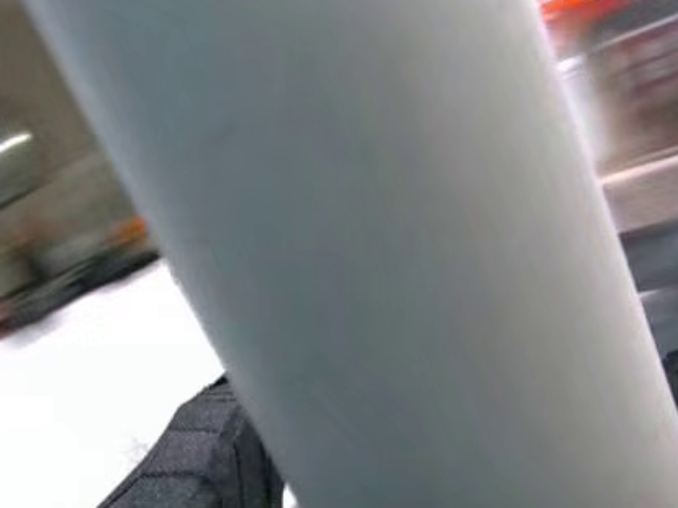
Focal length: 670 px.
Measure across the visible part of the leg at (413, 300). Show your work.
Real size ≈ 4.1 cm
Edges: (237, 396), (602, 199)
Size in the image = sqrt((602 - 237)^2 + (396 - 199)^2) = 415 px
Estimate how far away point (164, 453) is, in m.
0.074
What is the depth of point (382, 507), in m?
0.061
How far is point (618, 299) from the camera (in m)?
0.065
